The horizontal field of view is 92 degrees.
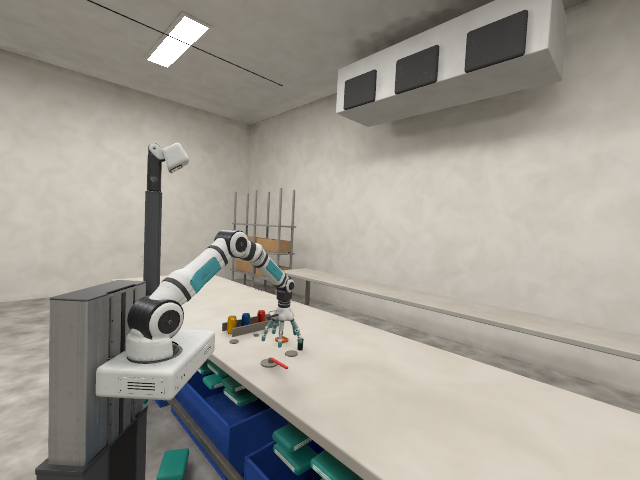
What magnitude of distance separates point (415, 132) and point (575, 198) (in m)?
2.32

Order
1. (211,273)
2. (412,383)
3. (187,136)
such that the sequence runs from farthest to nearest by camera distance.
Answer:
(187,136), (412,383), (211,273)

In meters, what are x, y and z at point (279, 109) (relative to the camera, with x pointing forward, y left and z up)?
(7.133, 0.938, 3.023)

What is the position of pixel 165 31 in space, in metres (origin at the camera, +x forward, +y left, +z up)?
(4.341, 2.178, 2.939)

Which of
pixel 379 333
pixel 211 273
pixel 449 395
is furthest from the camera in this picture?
pixel 379 333

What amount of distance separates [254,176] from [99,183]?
3411mm

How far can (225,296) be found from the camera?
9.578 feet

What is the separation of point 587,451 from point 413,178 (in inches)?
167.80

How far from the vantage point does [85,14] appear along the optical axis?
4.08m

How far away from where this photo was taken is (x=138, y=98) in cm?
645.3

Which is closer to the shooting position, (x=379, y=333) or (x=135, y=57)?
(x=379, y=333)

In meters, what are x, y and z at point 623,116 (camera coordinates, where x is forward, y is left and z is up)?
(3.204, -3.158, 1.285)

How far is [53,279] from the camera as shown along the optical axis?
5698 millimetres

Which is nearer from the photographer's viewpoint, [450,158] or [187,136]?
[450,158]

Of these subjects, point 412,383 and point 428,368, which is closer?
point 412,383

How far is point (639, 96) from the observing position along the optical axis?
10.241 feet

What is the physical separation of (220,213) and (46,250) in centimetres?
345.0

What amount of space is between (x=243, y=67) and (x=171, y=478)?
5.58 m

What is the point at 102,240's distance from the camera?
243.42 inches

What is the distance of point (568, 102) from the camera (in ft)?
11.56

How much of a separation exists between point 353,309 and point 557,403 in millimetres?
4507

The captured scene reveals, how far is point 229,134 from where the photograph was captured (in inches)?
311.96

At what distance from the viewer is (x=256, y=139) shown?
813.6 centimetres
